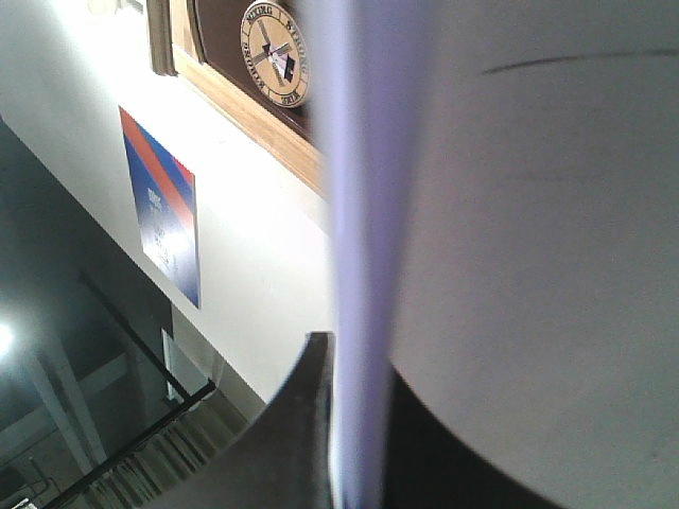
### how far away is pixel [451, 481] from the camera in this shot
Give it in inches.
Estimated at 2.5 in.

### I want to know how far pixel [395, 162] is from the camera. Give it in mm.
Maybe 279 mm.

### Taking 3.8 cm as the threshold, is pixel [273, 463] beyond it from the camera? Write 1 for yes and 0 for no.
1

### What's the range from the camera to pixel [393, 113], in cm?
Maybe 21.7 cm.

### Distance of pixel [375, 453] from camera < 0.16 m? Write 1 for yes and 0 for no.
1

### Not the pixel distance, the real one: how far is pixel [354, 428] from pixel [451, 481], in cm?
It comes to 3.6 cm.

